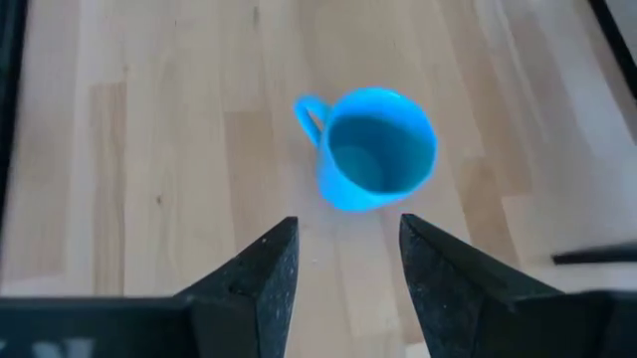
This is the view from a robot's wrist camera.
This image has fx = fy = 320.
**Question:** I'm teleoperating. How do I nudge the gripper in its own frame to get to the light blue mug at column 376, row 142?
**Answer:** 4.7 centimetres to the right; 2.1 centimetres down; 21.6 centimetres forward.

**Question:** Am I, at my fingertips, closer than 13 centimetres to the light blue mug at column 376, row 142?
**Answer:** No.

